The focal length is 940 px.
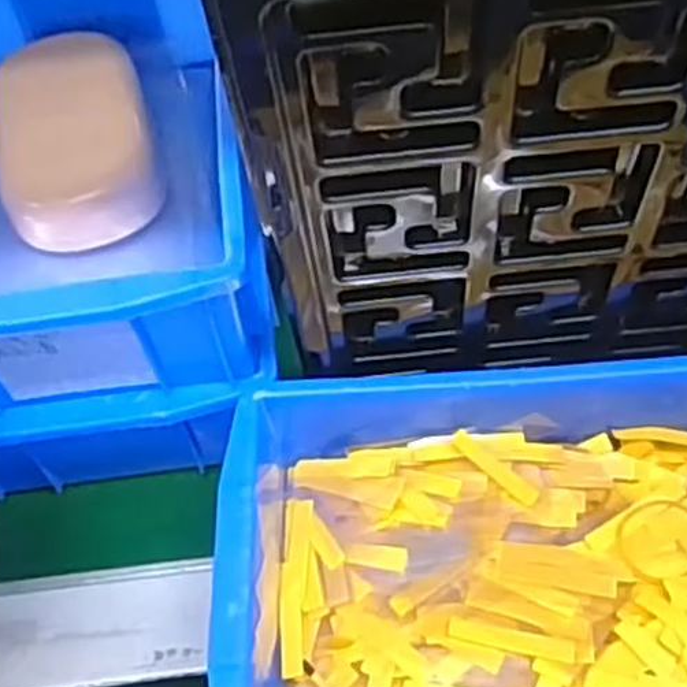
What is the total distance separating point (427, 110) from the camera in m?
0.21

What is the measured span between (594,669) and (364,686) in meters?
0.07

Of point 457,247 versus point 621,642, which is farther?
point 621,642

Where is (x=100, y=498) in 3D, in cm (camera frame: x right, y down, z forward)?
(-9.8, 6.4, 38.6)

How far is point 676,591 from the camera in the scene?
29.5 centimetres

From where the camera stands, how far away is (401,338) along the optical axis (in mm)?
307

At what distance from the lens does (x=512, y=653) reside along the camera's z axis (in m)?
0.29

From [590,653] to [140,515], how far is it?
0.630ft

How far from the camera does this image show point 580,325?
1.013ft

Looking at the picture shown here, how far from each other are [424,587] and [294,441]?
79 millimetres

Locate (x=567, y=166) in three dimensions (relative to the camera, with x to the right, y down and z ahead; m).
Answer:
(0.056, -0.044, 0.234)

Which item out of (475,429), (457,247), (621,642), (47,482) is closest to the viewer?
(457,247)

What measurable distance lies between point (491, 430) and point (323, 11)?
7.22 inches

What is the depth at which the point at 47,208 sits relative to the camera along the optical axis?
0.36 m

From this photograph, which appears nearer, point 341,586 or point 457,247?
point 457,247

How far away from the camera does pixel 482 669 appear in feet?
0.94

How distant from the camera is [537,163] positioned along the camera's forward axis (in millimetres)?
229

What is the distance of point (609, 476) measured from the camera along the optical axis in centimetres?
32.9

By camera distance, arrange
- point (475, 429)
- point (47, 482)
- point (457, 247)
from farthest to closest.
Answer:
1. point (47, 482)
2. point (475, 429)
3. point (457, 247)

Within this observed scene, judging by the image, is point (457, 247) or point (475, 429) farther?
point (475, 429)

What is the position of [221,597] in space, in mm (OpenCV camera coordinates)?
(-36, 75, 278)

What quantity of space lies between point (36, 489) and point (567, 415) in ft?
0.69

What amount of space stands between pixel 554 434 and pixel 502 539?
0.151 ft
